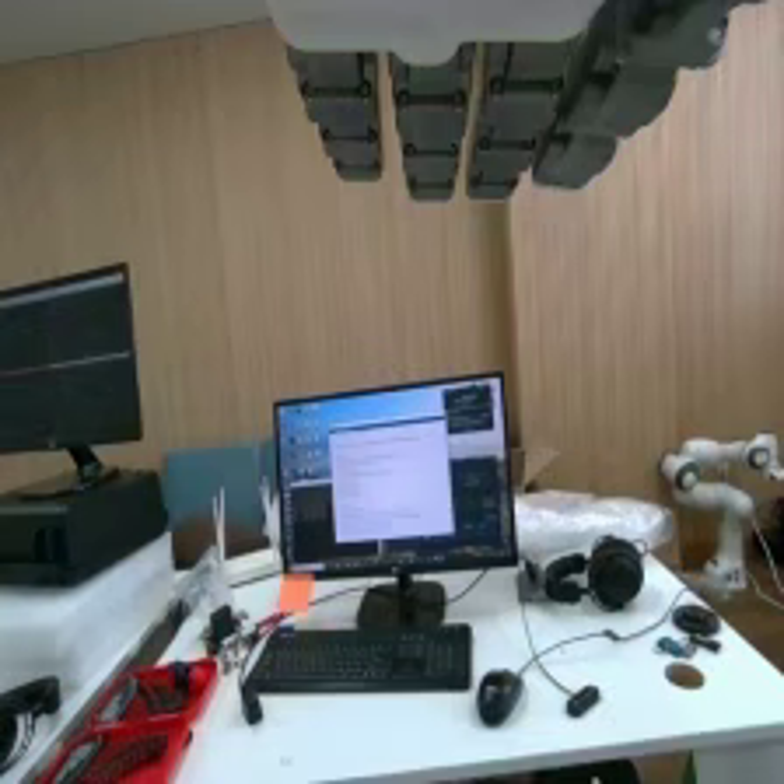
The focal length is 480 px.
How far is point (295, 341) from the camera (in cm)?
282.7
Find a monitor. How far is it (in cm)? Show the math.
Pixel: (400, 484)
Opposite edges: (282, 514), (509, 493)
Size in pixels = sqrt((509 - 282)^2 + (514 - 493)^2) = 228 px
True size ≈ 52.2 cm
Depth = focal length * true size / size in pixels = 480 * 52.2 / 228 = 109.9 cm
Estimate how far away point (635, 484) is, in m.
2.616
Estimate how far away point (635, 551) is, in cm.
101.9
